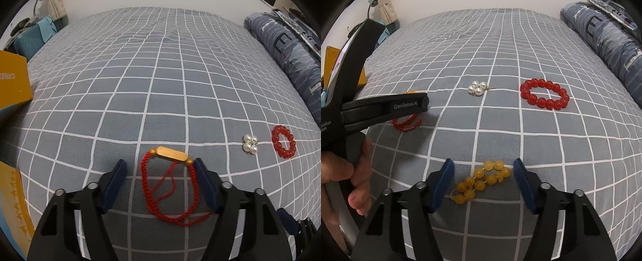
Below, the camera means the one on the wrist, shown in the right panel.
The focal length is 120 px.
> depth from camera for the spot at pixel (524, 187)
Use mm. Digits only.
81
> Quick one: the spot at pixel (512, 218) nearer the lens than the spot at pixel (423, 126)?
yep
> Distance from camera: which is greater, the spot at pixel (403, 113) or the spot at pixel (433, 84)?
spot at pixel (433, 84)
> Does the spot at pixel (440, 106) or the spot at pixel (513, 153) sit farther from the camera?
spot at pixel (440, 106)
